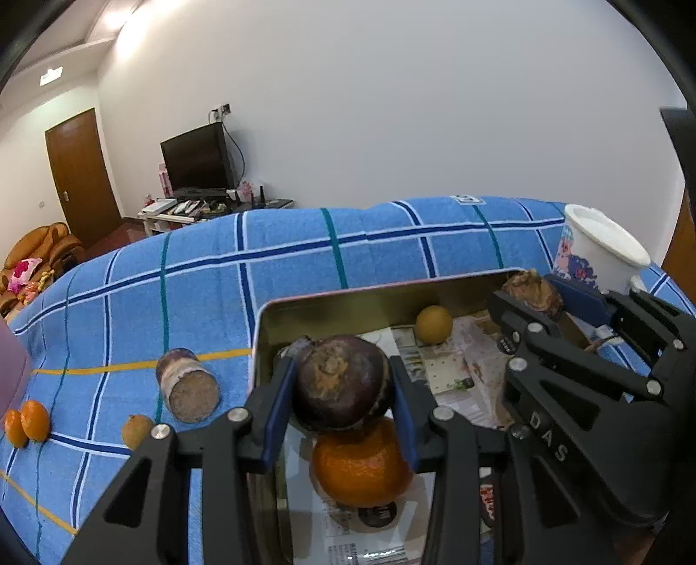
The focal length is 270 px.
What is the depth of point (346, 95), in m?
0.94
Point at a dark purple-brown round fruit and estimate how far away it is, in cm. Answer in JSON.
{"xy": [343, 383], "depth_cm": 9.6}
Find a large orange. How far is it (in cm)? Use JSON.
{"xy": [360, 467], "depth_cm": 9.1}
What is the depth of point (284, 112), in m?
1.11
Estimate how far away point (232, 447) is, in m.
0.06
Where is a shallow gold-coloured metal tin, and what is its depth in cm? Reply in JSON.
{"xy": [391, 291], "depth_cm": 16.8}
